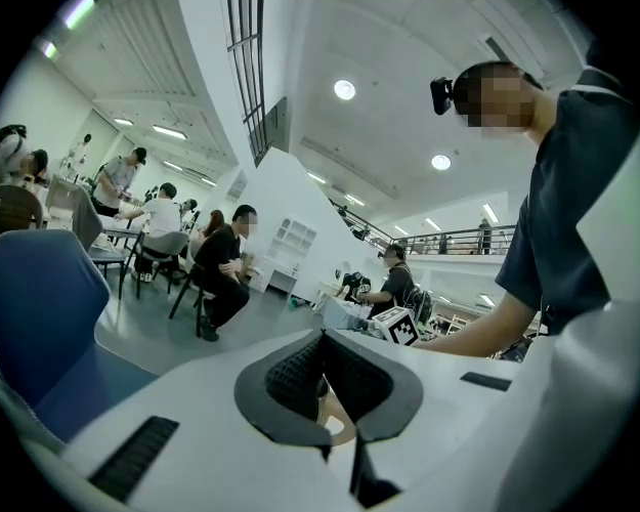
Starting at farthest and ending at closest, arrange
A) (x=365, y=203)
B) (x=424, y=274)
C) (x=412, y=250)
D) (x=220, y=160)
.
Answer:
(x=365, y=203) > (x=412, y=250) > (x=424, y=274) > (x=220, y=160)

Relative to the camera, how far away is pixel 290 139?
5.759 m

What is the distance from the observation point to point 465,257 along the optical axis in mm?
3525

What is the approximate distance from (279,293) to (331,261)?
188.3 cm

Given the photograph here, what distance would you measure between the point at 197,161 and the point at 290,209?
4371 millimetres

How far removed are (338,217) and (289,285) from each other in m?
2.657

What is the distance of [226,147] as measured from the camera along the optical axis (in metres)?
2.588

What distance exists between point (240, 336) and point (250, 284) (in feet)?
7.527

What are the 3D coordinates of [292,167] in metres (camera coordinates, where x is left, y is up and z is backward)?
(0.891, 2.840, -4.518)

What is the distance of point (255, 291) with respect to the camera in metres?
3.682

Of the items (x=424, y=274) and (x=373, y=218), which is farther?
(x=373, y=218)

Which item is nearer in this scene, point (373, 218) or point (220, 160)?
point (220, 160)

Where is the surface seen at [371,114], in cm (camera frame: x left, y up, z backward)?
(-179.7, 504.4, -417.6)

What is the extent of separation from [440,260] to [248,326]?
5573 mm

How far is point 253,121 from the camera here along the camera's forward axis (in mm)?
2884

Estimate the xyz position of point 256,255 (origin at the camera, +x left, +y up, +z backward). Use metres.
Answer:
(1.793, 0.014, -4.192)

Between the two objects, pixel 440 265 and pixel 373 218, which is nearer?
pixel 440 265

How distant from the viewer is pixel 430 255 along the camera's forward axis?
15.540ft

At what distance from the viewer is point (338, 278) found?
4874 millimetres

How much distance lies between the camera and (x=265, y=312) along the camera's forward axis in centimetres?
269.4

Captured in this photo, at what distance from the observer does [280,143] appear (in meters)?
6.736

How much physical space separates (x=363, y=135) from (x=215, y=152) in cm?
543.2

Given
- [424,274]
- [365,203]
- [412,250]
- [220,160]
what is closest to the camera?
[220,160]
